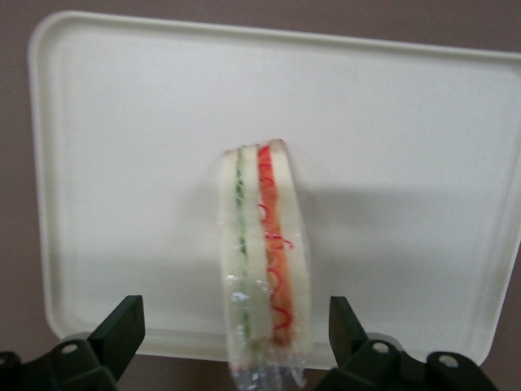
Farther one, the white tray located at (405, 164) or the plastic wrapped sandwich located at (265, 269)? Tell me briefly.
The white tray, by depth.
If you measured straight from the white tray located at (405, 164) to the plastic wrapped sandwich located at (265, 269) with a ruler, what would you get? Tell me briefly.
approx 144 mm
